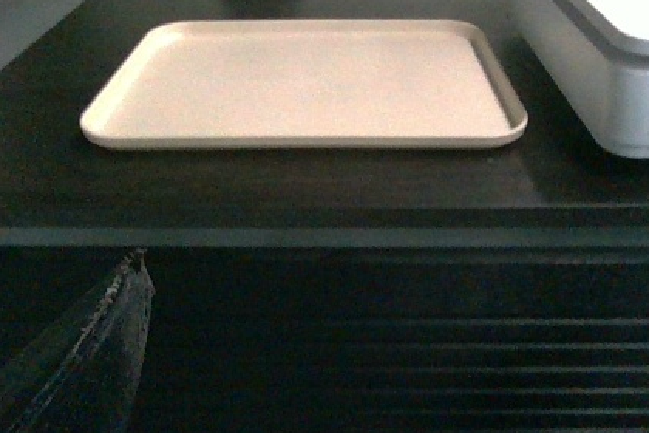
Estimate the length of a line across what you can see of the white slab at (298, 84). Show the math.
Real size ≈ 30.1 cm
Opposite edges: (107, 84), (509, 84)
Apparent size = 509 − 107 = 402 px
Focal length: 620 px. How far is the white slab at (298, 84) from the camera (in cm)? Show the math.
Distance = focal length × real size ÷ apparent size = 620 × 30.1 ÷ 402 = 46.4 cm
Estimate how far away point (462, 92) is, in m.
0.47
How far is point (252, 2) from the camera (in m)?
0.67
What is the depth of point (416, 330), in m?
0.39
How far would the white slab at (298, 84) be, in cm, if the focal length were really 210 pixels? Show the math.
Distance = focal length × real size ÷ apparent size = 210 × 30.1 ÷ 402 = 15.7 cm
